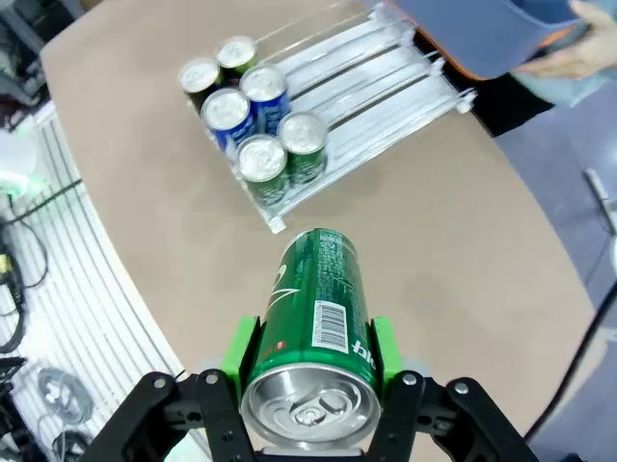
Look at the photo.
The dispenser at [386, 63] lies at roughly 0.513 meters from the camera.
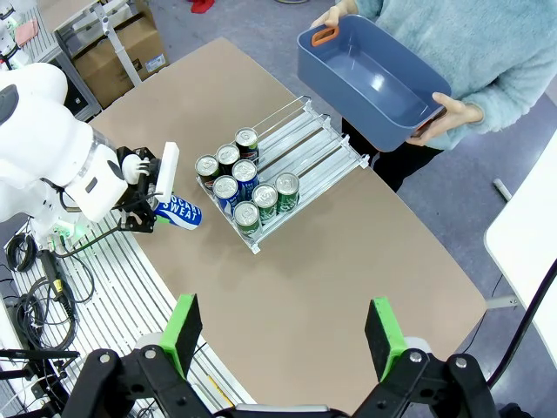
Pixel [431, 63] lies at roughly 0.574 meters from the camera.
